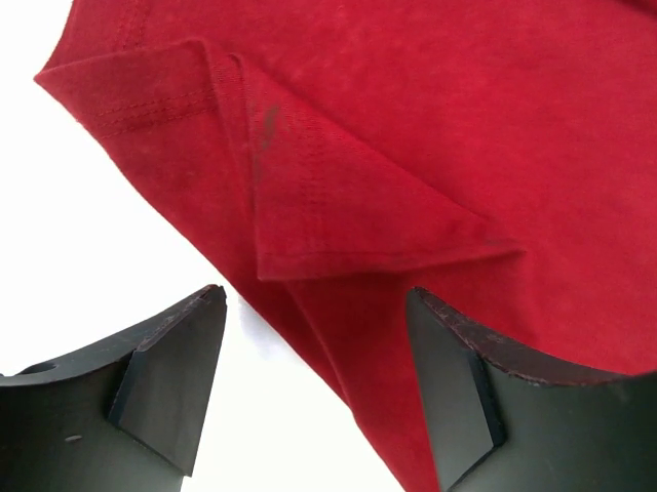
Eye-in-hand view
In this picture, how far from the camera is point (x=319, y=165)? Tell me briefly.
The estimated depth of point (x=319, y=165) from the camera is 14.5 cm.
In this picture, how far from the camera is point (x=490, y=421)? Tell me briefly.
The estimated depth of point (x=490, y=421) from the camera is 7.5 cm.
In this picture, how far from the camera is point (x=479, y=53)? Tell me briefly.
The estimated depth of point (x=479, y=53) from the camera is 14.9 cm.
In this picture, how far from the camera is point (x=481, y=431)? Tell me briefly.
The estimated depth of point (x=481, y=431) from the camera is 7.8 cm.
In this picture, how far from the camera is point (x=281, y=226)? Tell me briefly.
The estimated depth of point (x=281, y=226) from the camera is 14.6 cm.
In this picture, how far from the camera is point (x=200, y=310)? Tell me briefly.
The estimated depth of point (x=200, y=310) from the camera is 12.6 cm.
